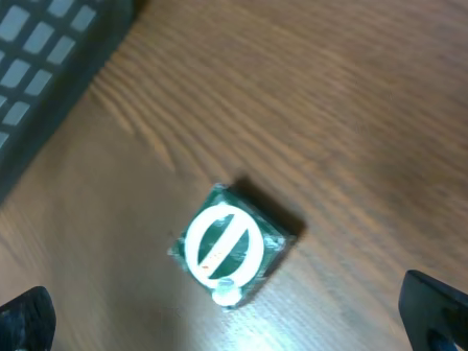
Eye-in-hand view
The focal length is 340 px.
How wide is the green packet, so I know how far to open the claw (m)? -> around 0.063 m
I'd like the distance from the camera to the green packet. I need it in m. -> around 0.220 m
